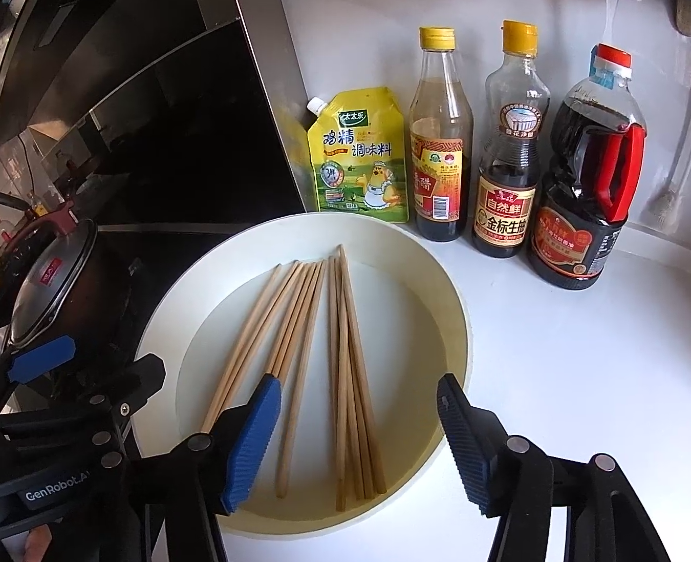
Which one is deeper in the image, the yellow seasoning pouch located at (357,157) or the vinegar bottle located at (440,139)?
The yellow seasoning pouch, it's more distant.
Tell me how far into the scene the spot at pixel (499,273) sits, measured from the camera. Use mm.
Close to 320 millimeters.
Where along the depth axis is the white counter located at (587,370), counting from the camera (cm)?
The camera is 22.5 centimeters from the white counter located at (587,370).
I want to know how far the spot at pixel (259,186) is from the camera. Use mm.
It's roughly 386 millimeters from the lens.
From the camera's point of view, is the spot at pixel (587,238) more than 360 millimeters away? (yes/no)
no
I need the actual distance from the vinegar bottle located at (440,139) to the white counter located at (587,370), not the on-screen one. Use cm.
Around 26.0 centimeters.
